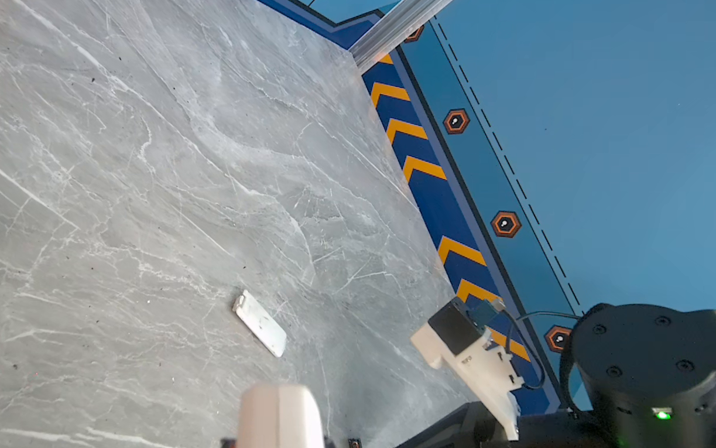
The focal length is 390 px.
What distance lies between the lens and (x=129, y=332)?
0.755 ft

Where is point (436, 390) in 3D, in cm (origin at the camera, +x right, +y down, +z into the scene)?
(9.6, 20.3, 53.9)

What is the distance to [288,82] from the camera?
0.55 metres

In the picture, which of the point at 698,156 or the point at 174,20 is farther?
the point at 698,156

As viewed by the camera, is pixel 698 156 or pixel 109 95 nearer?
pixel 109 95

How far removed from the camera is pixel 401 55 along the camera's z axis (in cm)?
83.4

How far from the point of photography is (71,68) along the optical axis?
0.27 meters

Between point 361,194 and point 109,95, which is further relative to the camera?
point 361,194

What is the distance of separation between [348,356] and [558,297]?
18.09 inches

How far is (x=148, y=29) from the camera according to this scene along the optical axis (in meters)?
0.35

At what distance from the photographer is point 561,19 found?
0.71m

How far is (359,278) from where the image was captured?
0.49m

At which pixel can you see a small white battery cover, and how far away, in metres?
[260,324], 0.318 metres

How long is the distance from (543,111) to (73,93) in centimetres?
69.2

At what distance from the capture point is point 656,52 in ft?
2.18

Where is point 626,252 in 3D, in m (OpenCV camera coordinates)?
(0.389, 0.041, 0.687)

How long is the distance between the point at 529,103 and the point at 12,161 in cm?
73.5

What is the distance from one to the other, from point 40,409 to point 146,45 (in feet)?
0.99
